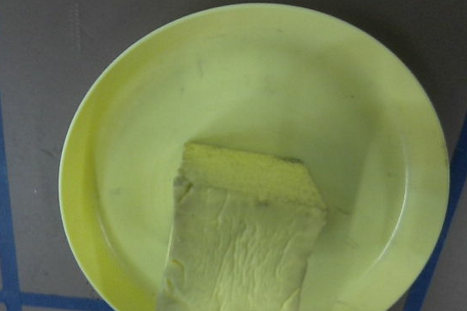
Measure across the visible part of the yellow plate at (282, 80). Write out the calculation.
Physical size ≈ 18.4 cm
Opposite edges: (59, 181), (447, 181)
Apparent size = 447 − 59 = 388 px
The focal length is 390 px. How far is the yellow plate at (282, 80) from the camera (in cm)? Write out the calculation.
Distance = focal length × physical size / apparent size = 390 × 18.4 / 388 = 18.5 cm
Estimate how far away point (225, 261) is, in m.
0.15
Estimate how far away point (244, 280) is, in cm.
15.4
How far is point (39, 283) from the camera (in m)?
0.23
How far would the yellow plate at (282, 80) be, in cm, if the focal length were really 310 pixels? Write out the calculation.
Distance = focal length × physical size / apparent size = 310 × 18.4 / 388 = 14.7 cm
